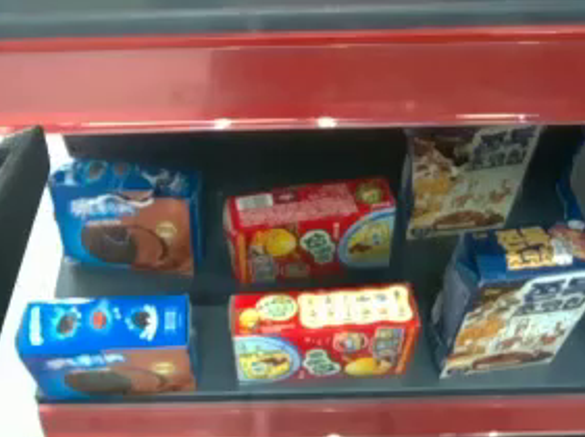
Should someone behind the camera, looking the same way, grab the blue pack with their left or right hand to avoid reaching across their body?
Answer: left
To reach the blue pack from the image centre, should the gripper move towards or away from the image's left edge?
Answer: towards
